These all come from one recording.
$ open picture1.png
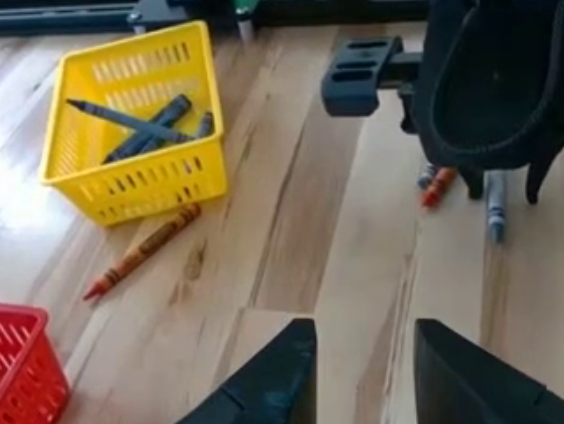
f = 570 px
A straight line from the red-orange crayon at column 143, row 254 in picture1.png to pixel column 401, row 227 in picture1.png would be 0.162m long.
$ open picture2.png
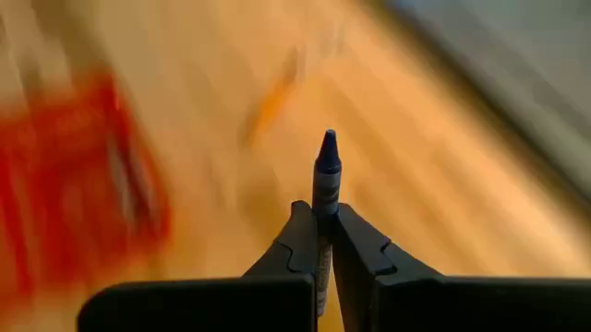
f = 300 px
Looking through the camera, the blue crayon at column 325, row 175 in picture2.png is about 0.088m away.
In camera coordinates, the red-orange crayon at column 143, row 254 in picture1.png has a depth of 0.363m.
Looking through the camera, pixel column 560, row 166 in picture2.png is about 0.300m away.
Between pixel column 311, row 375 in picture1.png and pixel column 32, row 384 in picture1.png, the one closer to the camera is pixel column 311, row 375 in picture1.png.
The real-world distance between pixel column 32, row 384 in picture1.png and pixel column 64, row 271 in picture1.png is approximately 0.110m.
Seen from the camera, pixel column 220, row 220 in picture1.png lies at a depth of 0.377m.
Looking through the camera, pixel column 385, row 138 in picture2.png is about 0.300m away.
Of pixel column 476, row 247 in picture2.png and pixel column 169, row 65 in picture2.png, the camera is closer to pixel column 476, row 247 in picture2.png.
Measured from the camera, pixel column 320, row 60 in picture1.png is 0.488m away.
